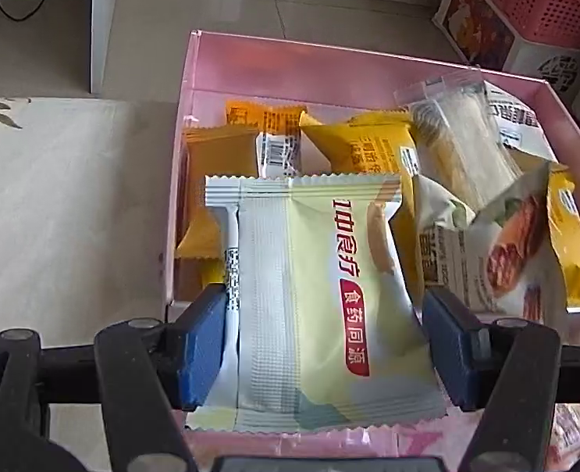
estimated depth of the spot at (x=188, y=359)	10.9 centimeters
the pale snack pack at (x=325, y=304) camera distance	15.1 centimeters
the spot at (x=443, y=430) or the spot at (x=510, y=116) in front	The spot at (x=443, y=430)
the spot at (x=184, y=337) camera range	11.1 centimeters
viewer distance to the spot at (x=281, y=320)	14.8 centimeters
